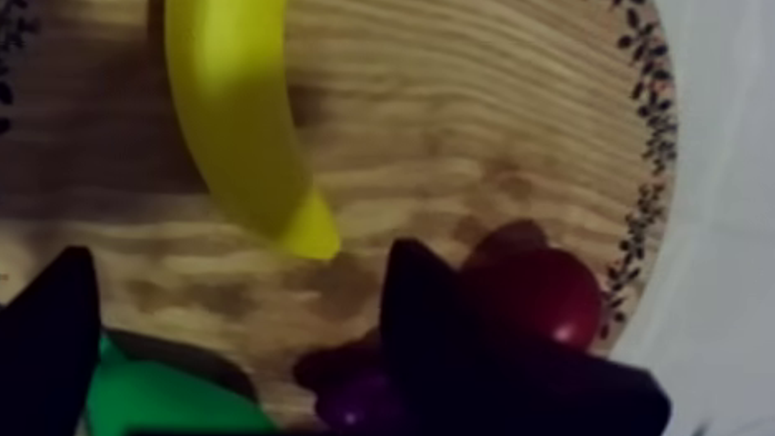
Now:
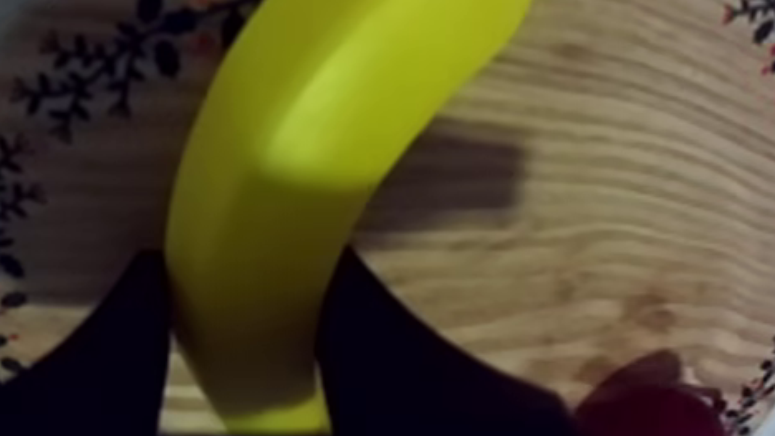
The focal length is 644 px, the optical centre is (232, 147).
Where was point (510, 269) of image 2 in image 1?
[386, 120]
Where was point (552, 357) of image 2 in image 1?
[429, 211]
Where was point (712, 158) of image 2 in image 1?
[536, 41]
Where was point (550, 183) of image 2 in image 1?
[410, 48]
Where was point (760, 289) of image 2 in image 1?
[602, 166]
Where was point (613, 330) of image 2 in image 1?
[478, 191]
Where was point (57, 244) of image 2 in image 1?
[42, 74]
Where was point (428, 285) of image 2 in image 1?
[323, 129]
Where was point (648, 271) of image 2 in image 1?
[499, 135]
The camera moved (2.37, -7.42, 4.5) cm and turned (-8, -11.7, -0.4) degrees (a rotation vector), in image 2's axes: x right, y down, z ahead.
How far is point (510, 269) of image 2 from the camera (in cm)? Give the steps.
Same point in image 1: (386, 120)
Lens distortion: too large to triangulate
Depth ≈ 16.5 cm
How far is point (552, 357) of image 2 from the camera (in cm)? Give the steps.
Same point in image 1: (429, 211)
Lens distortion: too large to triangulate
Depth ≈ 18.0 cm
